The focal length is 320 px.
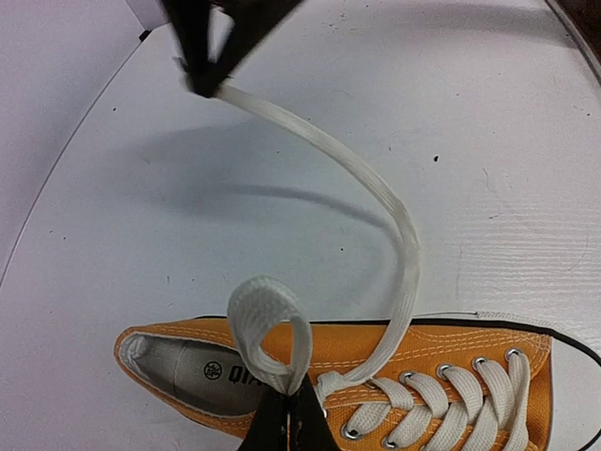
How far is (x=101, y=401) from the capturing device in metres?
0.198

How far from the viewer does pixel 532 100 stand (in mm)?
209

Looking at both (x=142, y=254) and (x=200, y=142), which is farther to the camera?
(x=200, y=142)

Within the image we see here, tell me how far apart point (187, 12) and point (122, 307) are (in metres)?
0.224

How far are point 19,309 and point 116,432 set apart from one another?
0.231 m

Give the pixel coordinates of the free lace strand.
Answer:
(408, 241)

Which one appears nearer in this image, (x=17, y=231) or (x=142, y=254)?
(x=142, y=254)

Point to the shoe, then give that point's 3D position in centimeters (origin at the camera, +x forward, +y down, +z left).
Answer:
[441,357], at (12.1, 6.0, -6.5)

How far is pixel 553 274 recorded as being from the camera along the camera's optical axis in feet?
0.491

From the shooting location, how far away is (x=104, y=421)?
0.620 feet

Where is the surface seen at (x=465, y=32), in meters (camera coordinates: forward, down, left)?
(0.272, -0.203, -0.188)

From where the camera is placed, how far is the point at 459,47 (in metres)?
0.262

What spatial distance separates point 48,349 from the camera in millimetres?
239

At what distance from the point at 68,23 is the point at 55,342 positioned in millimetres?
553

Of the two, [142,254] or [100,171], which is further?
[100,171]

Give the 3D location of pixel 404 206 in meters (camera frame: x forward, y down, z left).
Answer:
(0.204, -0.009, -0.074)

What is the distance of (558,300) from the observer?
0.466 feet

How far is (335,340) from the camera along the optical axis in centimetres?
13.9

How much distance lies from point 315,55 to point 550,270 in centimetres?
29.6
